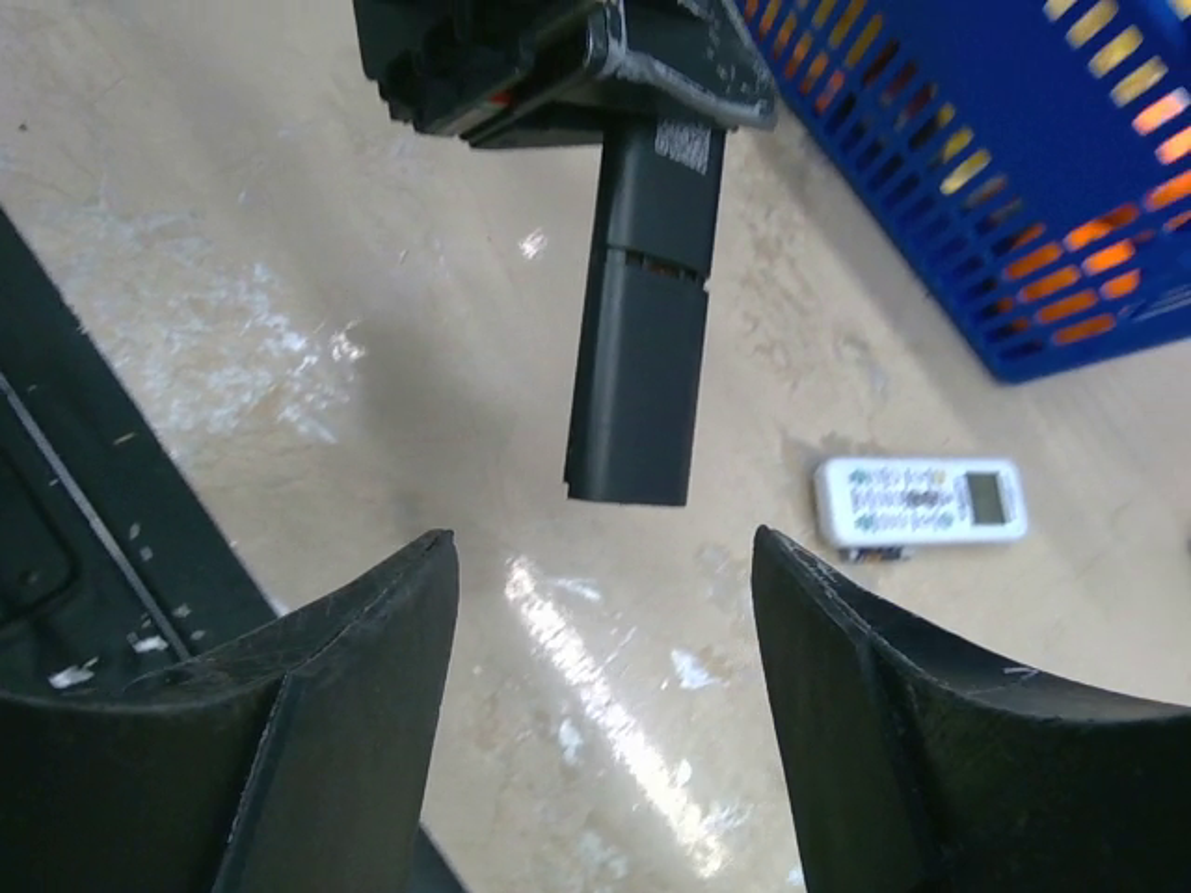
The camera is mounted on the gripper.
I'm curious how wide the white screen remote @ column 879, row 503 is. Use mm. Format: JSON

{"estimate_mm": 49}

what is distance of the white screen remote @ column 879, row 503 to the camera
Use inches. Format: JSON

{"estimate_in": 15.6}

